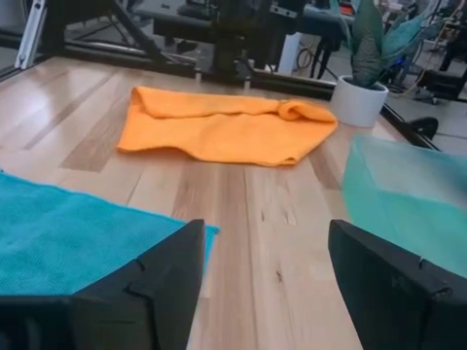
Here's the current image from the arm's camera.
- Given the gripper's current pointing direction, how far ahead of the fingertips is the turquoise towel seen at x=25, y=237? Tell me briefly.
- 12.1 cm along the approach axis.
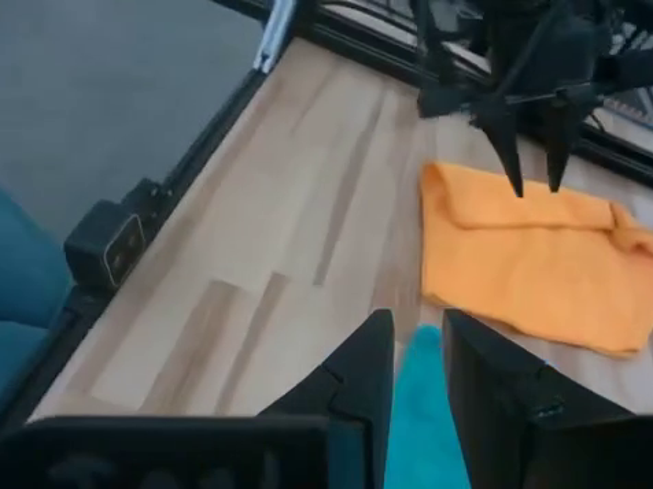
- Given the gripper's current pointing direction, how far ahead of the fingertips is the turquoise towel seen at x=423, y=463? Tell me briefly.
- 14.6 cm along the approach axis.
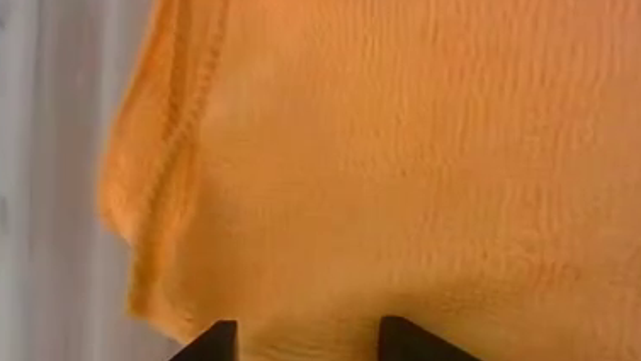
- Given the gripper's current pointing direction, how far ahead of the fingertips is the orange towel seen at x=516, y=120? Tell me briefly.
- 2.3 cm along the approach axis.
